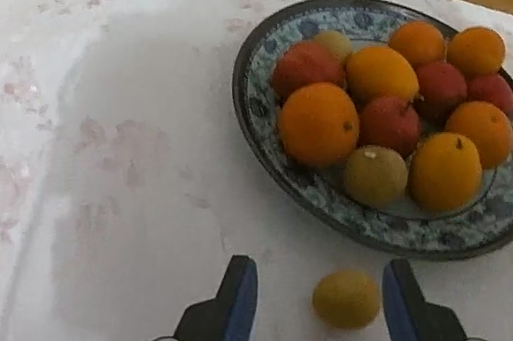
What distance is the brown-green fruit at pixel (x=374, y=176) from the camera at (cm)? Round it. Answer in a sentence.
The brown-green fruit at pixel (x=374, y=176) sits 17 centimeters from the camera.
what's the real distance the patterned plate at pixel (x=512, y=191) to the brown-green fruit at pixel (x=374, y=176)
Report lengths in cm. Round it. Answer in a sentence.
The 3D distance between the patterned plate at pixel (x=512, y=191) and the brown-green fruit at pixel (x=374, y=176) comes to 9 centimeters.
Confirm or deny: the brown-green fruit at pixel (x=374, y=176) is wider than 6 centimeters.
no
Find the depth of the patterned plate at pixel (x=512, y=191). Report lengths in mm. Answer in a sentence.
The patterned plate at pixel (x=512, y=191) appears at a camera distance of 205 millimeters.
